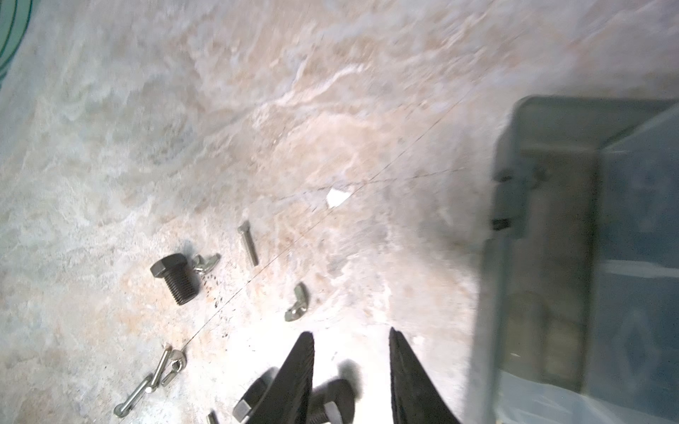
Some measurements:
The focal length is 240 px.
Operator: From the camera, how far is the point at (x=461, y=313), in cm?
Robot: 16.7 cm or so.
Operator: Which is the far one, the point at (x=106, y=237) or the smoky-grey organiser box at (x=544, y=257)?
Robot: The point at (x=106, y=237), it's more distant.
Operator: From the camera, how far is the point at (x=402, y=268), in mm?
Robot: 181 mm or so.
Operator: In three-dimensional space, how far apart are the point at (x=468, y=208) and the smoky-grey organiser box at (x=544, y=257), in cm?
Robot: approx 5.4 cm
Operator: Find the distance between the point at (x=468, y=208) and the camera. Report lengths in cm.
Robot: The camera is 17.6 cm from the point at (x=468, y=208).
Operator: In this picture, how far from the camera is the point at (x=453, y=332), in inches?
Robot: 6.6 in or so.
